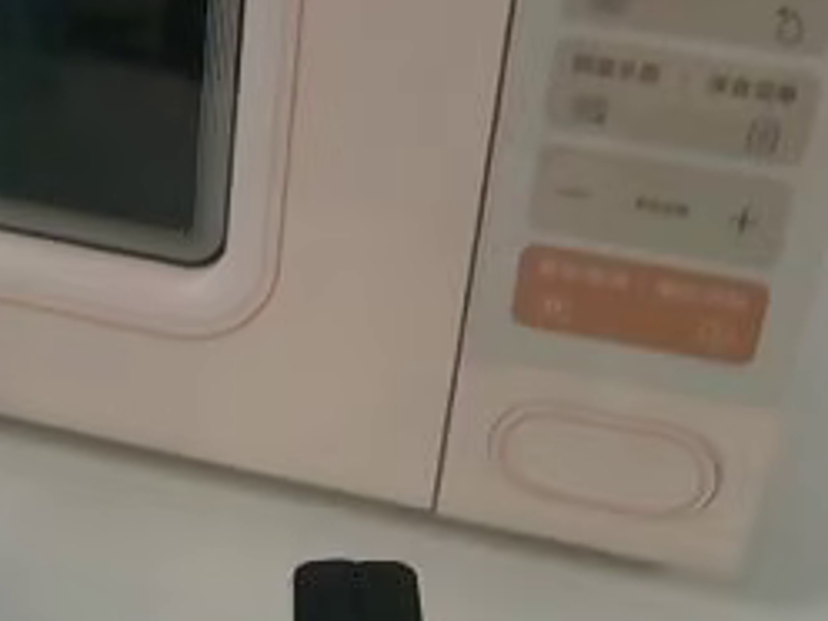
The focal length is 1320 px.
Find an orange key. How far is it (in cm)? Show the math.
Pixel: (642, 308)
Edges: (519, 280), (758, 328)
Span in the image = sqrt((758 - 519)^2 + (328 - 280)^2) = 244 px
Real span: about 5.7 cm
Depth = focal length * real span / span in the image = 1320 * 5.7 / 244 = 30.8 cm
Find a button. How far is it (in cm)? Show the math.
Pixel: (609, 459)
Edges: (492, 443), (720, 481)
Span in the image = sqrt((720 - 492)^2 + (481 - 443)^2) = 231 px
Real span: about 5.6 cm
Depth = focal length * real span / span in the image = 1320 * 5.6 / 231 = 32.0 cm
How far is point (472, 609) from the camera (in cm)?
34.1
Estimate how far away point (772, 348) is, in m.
0.310
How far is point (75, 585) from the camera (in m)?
0.335
